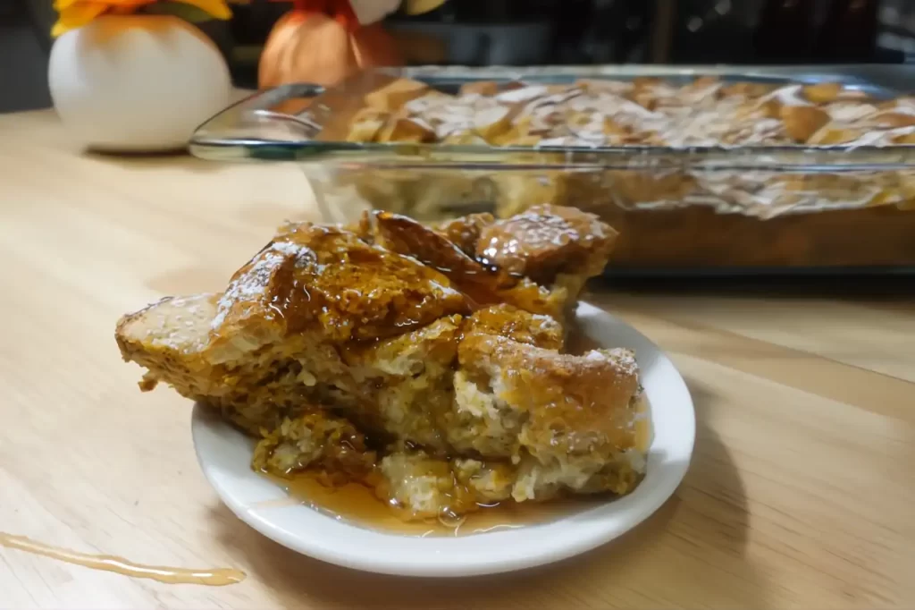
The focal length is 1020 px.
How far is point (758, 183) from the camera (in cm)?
41.0
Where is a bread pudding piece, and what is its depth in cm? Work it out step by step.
Position in the image: (409, 359)
Endpoints: (116, 330), (636, 381)
Size in pixels = √((636 − 116)² + (381 − 330)²) = 522 px
Physical size ≈ 15.6 cm
Distance = focal length × physical size / size in pixels = 1020 × 15.6 / 522 = 30.5 cm
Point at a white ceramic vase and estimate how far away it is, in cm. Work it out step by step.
Position in the image: (138, 82)
Endpoints: (49, 84), (229, 80)
Size in pixels = √((229 − 49)² + (84 − 80)²) = 180 px
Physical size ≈ 11.2 cm
Distance = focal length × physical size / size in pixels = 1020 × 11.2 / 180 = 63.5 cm
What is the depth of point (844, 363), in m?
0.392
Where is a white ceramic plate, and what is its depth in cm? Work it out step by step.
Position in the image: (485, 545)
Endpoints: (247, 523), (690, 453)
Size in pixels = √((690 − 247)² + (523 − 453)²) = 448 px
Physical size ≈ 11.9 cm
Distance = focal length × physical size / size in pixels = 1020 × 11.9 / 448 = 27.1 cm
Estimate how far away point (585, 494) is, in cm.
28.8
